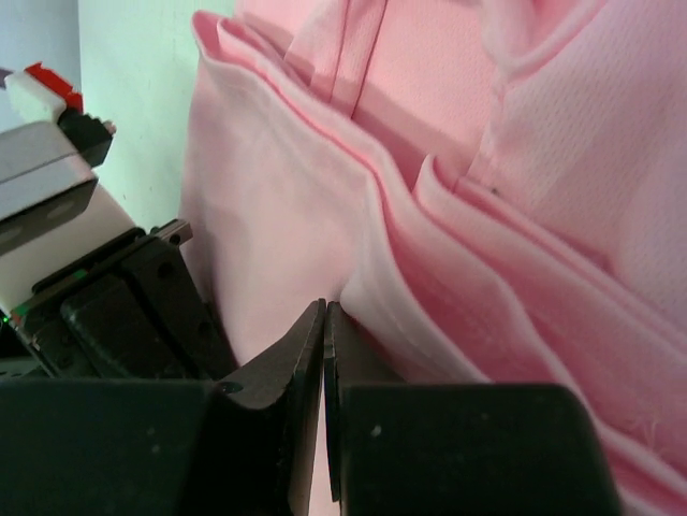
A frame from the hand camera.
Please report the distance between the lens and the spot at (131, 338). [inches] 6.6 in, roughly.
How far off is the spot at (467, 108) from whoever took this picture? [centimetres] Looks like 10.6 cm.
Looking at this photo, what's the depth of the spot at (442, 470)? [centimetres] 3.1 cm from the camera.
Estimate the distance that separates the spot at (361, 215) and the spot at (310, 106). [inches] ~1.6 in
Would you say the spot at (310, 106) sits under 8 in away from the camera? Yes
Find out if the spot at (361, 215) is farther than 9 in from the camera No
